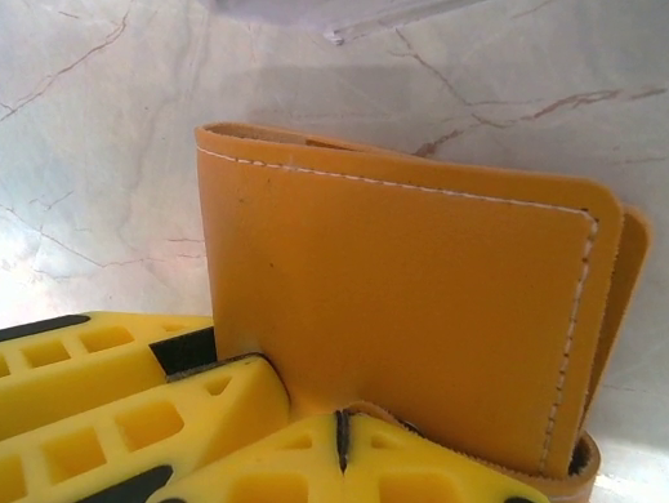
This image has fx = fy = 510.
[request] Can you tell if pixel [505, 281] is closer to the camera than pixel [115, 305]?
A) Yes
B) No
[reply] A
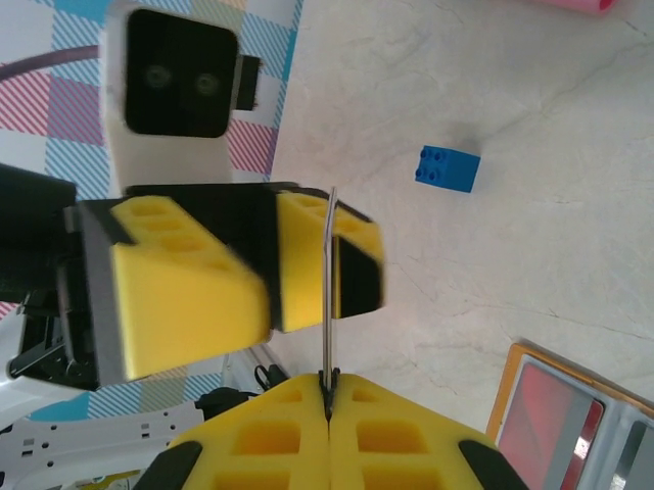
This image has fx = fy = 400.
[request] Can you tell if pixel [120, 38] is closer to the camera than pixel [420, 391]?
A) No
B) Yes
[reply] B
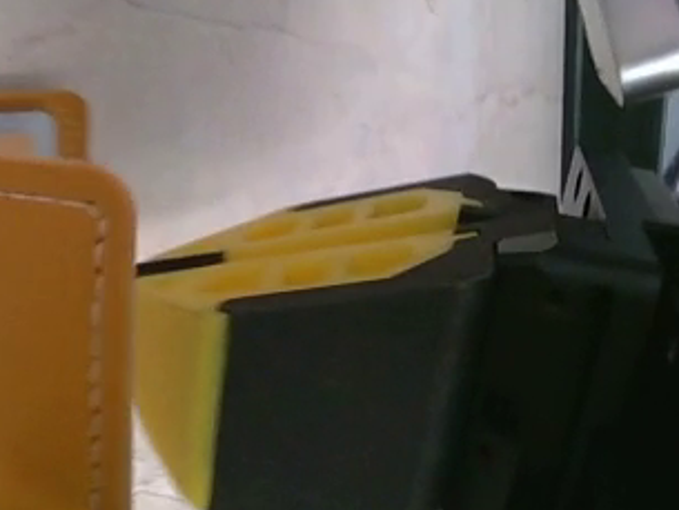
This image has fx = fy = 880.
[request] Can you tell if pixel [143, 67] is closer to the camera than pixel [499, 477]?
A) Yes
B) No
[reply] B
